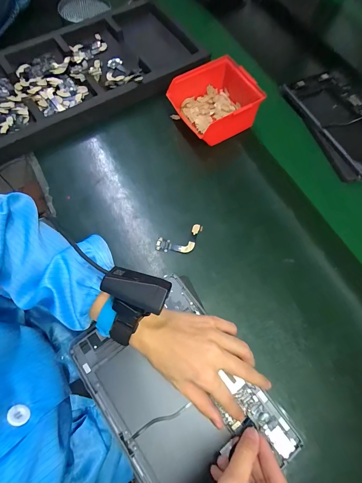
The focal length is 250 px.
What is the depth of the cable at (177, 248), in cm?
39.1
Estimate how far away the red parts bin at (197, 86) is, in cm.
45.4
